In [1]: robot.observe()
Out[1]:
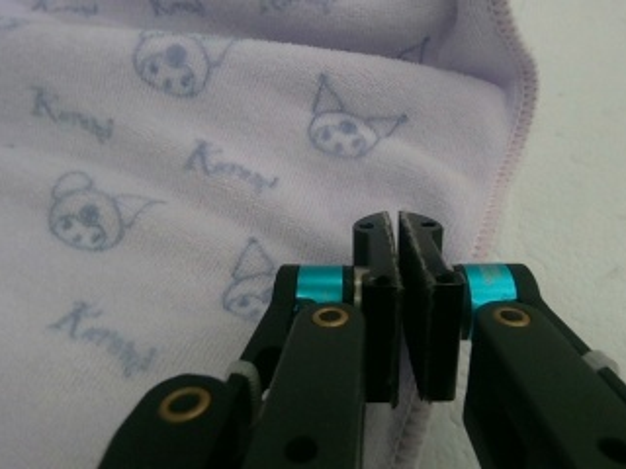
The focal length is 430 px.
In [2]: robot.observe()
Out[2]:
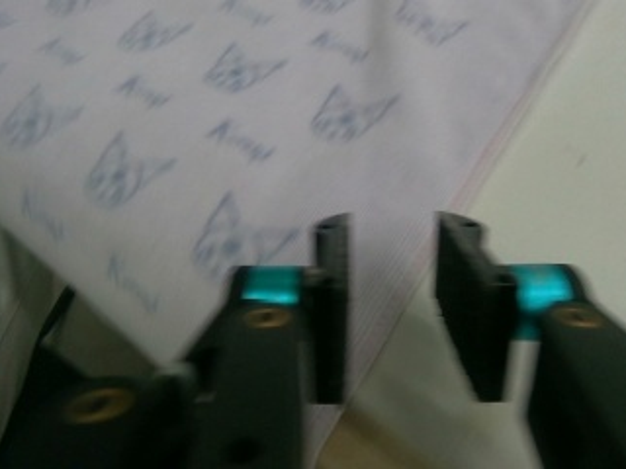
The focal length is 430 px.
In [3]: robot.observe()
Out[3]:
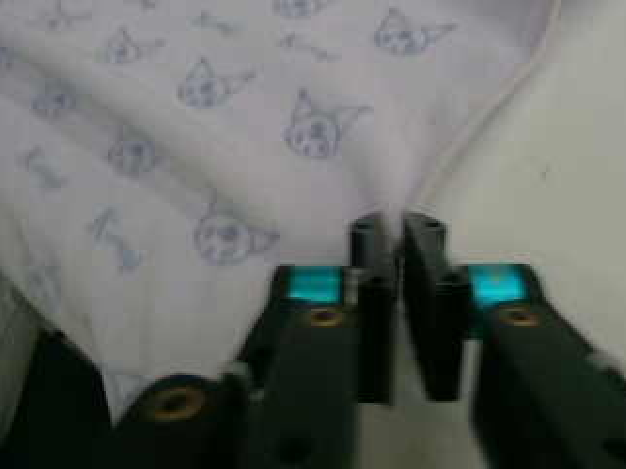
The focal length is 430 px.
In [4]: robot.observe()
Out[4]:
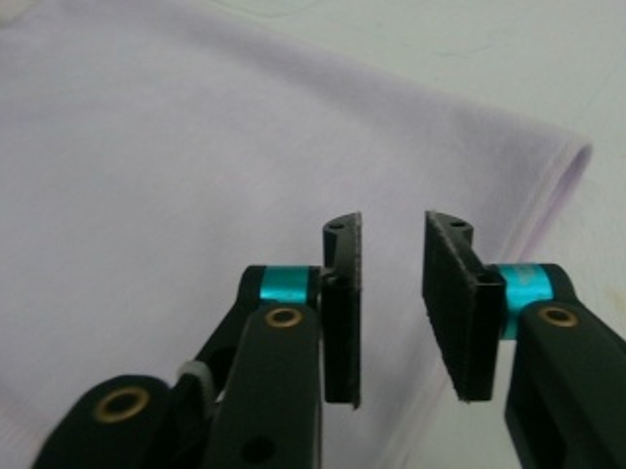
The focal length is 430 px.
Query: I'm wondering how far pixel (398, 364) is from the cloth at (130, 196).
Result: 14.6 centimetres
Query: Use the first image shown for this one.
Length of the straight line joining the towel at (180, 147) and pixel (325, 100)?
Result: 4.9 centimetres
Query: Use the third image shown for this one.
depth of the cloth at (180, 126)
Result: 14.7 centimetres
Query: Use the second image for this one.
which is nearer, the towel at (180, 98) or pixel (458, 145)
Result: pixel (458, 145)
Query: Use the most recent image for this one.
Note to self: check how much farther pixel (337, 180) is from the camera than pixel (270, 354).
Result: 13.9 centimetres
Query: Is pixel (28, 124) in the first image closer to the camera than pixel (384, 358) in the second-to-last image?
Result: no
